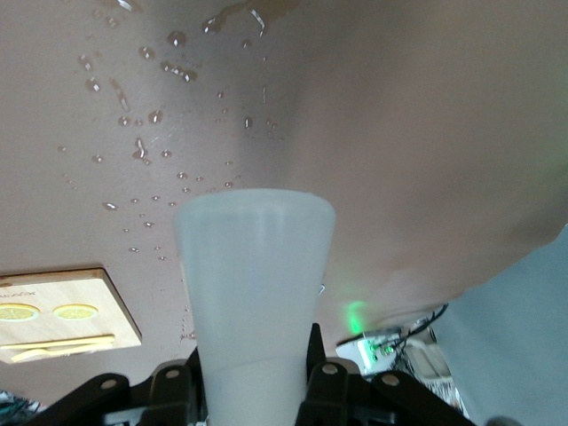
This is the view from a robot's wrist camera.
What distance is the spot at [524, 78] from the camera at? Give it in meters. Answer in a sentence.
Looking through the camera, the spot at [524, 78] is about 0.324 meters away.
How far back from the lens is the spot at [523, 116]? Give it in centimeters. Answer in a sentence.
The estimated depth of the spot at [523, 116] from the camera is 37.1 centimeters.
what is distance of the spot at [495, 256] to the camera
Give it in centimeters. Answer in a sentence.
The distance between the lens and the spot at [495, 256] is 72.8 centimeters.
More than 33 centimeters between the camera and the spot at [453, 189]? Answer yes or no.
yes
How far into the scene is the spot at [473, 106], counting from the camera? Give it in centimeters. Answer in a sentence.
From where the picture was taken, the spot at [473, 106] is about 34.3 centimeters away.
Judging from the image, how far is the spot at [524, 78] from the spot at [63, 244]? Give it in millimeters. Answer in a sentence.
The Euclidean distance from the spot at [524, 78] to the spot at [63, 244] measures 523 millimeters.
